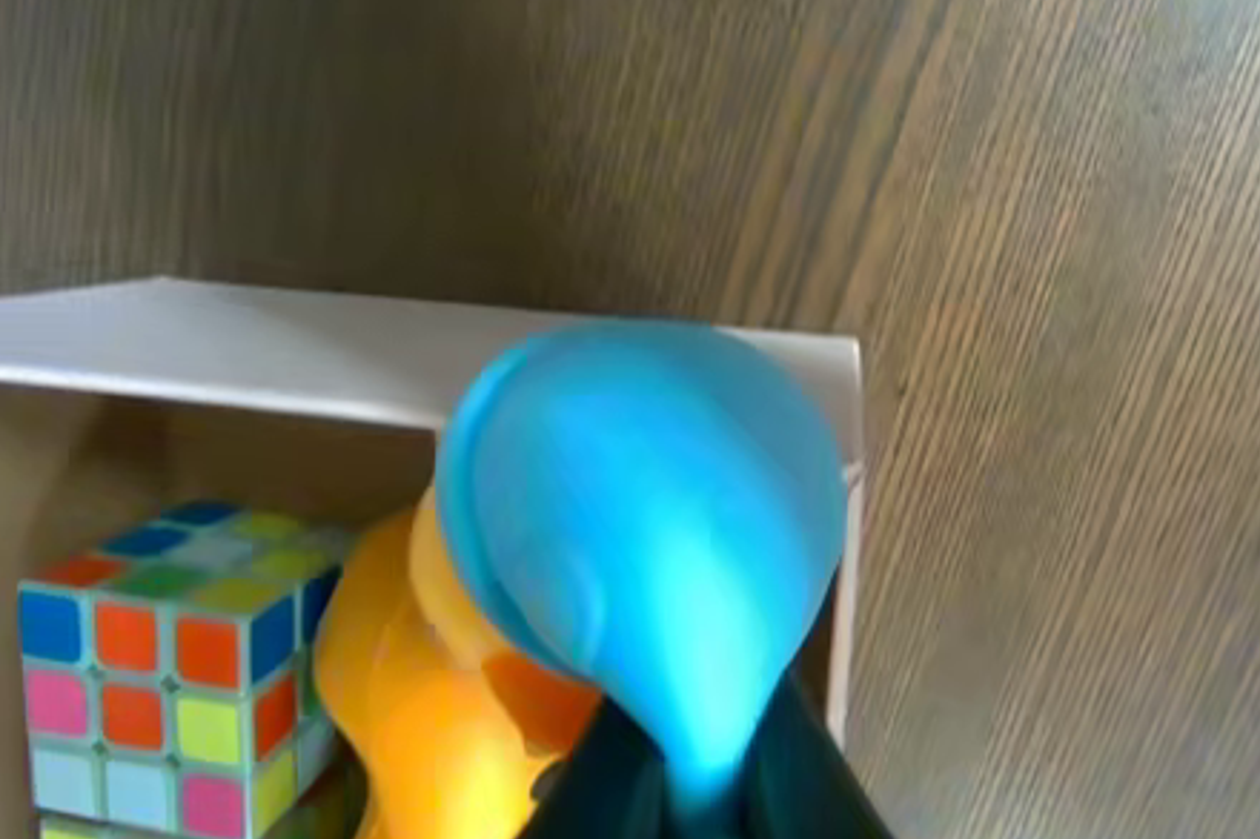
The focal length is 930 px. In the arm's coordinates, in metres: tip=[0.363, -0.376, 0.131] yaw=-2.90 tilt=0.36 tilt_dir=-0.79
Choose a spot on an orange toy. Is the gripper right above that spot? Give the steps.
Orange toy: at (459, 717)
Going straight down, the gripper lands at: (701, 692)
Error right in the image ≈ -0.058 m
Error up in the image ≈ -0.044 m
Image right, in the arm's axes = (cos(yaw), sin(yaw)) = (cos(-2.90), sin(-2.90)) = (-0.971, -0.239)
Image up, in the arm's axes = (-sin(yaw), cos(yaw)) = (0.239, -0.971)
Move = error right × image right + error up × image up = -0.058 × (-0.971, -0.239) + (-0.044) × (0.239, -0.971) = (0.046, 0.057) m
New position = tip + move = (0.363, -0.376) + (0.046, 0.057) = (0.409, -0.319) m
Distance to move = √(0.046² + 0.057²) = 0.073 m
Lined up (within 0.02 m)? 0.073 ≥ 0.02, so no
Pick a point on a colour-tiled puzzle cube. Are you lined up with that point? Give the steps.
Colour-tiled puzzle cube: at (167, 622)
Going straight down, the gripper lands at: (701, 692)
Error right in the image ≈ -0.131 m
Error up in the image ≈ -0.038 m, after correcting for the viewing angle (in raw pixels, the point is above the landing spot)
Image right, in the arm's axes = (cos(yaw), sin(yaw)) = (cos(-2.90), sin(-2.90)) = (-0.971, -0.239)
Image up, in the arm's axes = (-sin(yaw), cos(yaw)) = (0.239, -0.971)
Move = error right × image right + error up × image up = -0.131 × (-0.971, -0.239) + (-0.038) × (0.239, -0.971) = (0.118, 0.068) m
New position = tip + move = (0.363, -0.376) + (0.118, 0.068) = (0.481, -0.308) m
Distance to move = √(0.118² + 0.068²) = 0.136 m
Lined up (within 0.02 m)? 0.136 ≥ 0.02, so no
